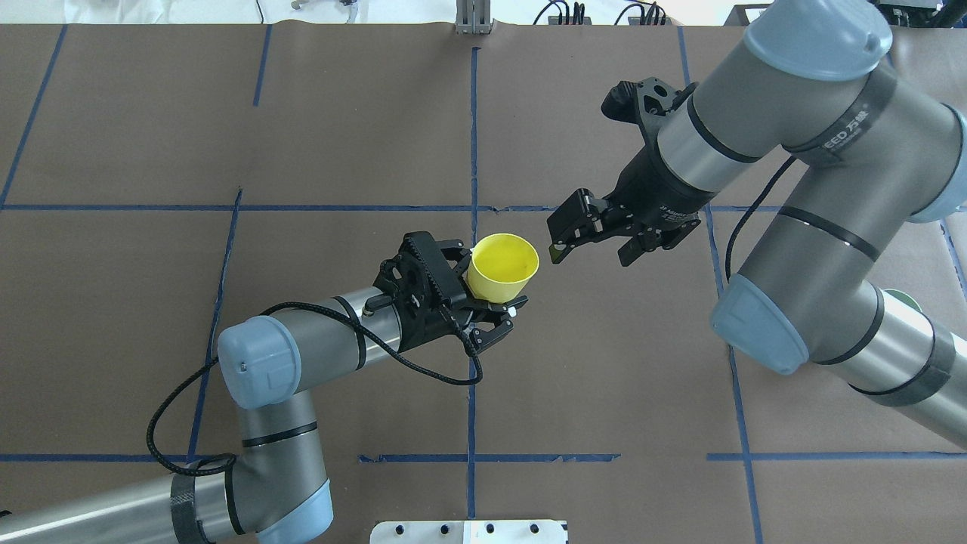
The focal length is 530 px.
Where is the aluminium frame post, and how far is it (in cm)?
(472, 17), 99.1 cm
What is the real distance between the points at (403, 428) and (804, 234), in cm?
58.0
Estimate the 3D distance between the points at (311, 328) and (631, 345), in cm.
52.0
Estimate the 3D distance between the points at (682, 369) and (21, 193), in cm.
112.3
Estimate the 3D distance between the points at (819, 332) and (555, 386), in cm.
44.9
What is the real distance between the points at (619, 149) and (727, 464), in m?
0.538
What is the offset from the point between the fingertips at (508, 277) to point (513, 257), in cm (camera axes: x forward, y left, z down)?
-0.8, -0.5, -2.5
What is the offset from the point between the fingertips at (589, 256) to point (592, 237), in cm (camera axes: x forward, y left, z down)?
-7.5, 1.2, -1.6
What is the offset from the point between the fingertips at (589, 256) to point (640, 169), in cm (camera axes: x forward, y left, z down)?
-13.3, -1.8, -7.2
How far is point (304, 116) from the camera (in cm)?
95.9
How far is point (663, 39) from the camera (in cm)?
102.8
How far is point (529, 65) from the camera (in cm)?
100.9
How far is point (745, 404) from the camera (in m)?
0.787
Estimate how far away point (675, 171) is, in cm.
43.3
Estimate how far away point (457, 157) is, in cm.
93.3
